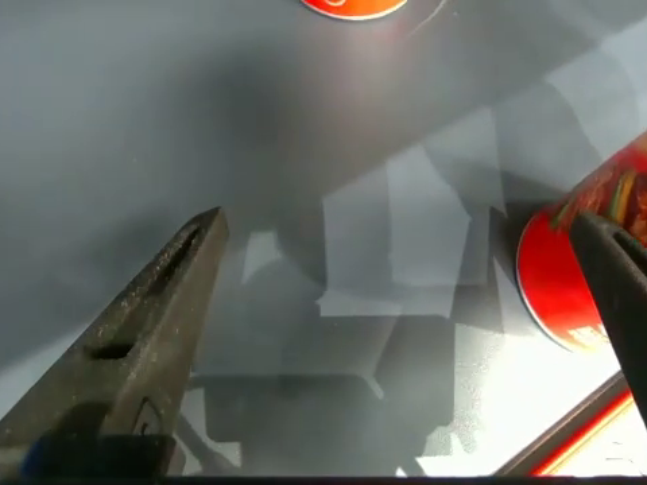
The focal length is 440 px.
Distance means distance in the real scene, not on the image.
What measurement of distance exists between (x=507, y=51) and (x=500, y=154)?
5.5cm

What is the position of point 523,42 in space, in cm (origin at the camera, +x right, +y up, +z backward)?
(9.4, 9.4, -19.9)

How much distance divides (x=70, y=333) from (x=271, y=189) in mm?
84

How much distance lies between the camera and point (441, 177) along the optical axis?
0.17 m

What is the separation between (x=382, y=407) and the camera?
5.69 inches

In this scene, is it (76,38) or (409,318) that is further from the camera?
(76,38)

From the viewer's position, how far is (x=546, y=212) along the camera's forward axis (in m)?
0.16

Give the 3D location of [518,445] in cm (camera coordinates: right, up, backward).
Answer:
(6.6, -6.9, -14.2)

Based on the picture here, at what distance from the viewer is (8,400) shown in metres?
0.15

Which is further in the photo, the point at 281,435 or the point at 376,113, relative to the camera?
the point at 376,113

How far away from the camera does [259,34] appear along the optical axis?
7.54 inches

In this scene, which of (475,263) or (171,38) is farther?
(171,38)

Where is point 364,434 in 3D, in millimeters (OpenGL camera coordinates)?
(14, -63, -142)

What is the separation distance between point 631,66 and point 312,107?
0.16 metres

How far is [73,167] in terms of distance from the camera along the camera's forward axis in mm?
173

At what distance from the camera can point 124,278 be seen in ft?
0.52

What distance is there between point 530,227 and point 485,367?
5.5cm

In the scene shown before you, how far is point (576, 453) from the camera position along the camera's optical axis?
0.14 meters

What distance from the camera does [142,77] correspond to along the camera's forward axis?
18.5cm

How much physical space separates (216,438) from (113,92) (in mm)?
137

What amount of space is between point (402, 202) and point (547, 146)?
0.07 meters
